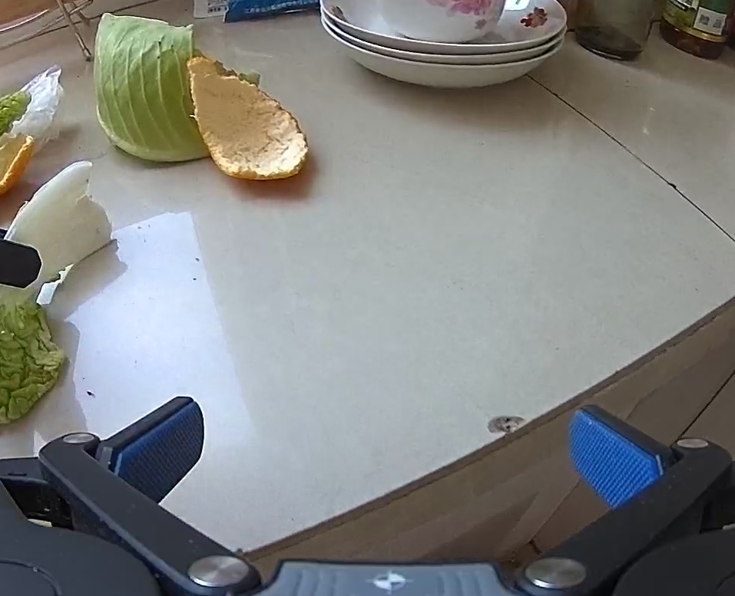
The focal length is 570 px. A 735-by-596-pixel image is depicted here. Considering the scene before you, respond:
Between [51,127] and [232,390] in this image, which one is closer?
[232,390]

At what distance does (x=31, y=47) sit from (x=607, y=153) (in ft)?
1.73

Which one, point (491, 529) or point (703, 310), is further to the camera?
point (491, 529)

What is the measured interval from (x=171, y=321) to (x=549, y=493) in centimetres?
53.6

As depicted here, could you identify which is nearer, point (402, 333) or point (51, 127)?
point (402, 333)

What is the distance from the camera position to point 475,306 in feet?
0.80

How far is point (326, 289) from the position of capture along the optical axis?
0.25 meters

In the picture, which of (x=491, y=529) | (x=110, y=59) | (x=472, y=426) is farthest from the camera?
(x=491, y=529)

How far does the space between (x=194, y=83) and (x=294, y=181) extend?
3.10 inches

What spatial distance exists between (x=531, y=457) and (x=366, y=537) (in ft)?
0.26

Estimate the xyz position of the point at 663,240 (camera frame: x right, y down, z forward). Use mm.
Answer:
(156, -30, 274)

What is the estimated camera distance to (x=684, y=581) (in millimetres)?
48

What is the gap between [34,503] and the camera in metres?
0.08

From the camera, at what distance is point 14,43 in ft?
1.53

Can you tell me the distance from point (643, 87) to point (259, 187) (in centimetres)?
30.9

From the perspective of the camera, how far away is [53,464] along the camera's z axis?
7.4cm

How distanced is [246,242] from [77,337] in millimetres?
92

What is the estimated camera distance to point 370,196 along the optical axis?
0.960ft

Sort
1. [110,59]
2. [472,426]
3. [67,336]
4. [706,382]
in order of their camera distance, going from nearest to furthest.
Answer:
1. [472,426]
2. [67,336]
3. [110,59]
4. [706,382]

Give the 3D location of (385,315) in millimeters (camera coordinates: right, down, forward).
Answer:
(7, 7, 241)

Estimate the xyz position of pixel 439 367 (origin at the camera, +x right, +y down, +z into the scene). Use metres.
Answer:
(0.028, 0.027, 0.223)

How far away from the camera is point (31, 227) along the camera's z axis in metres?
0.23

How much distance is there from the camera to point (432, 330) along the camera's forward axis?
0.24 metres
